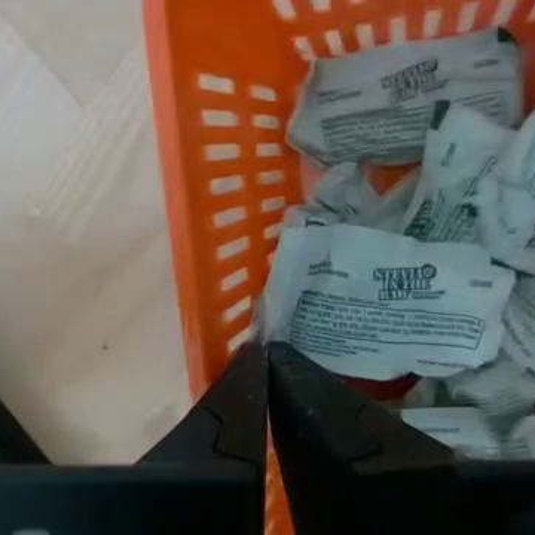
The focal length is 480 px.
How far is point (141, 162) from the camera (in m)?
0.157
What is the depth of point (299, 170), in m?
0.134
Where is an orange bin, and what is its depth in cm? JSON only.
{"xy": [231, 46], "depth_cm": 10.4}
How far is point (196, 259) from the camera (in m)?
0.099
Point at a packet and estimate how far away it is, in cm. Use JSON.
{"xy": [372, 89], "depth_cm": 11.7}
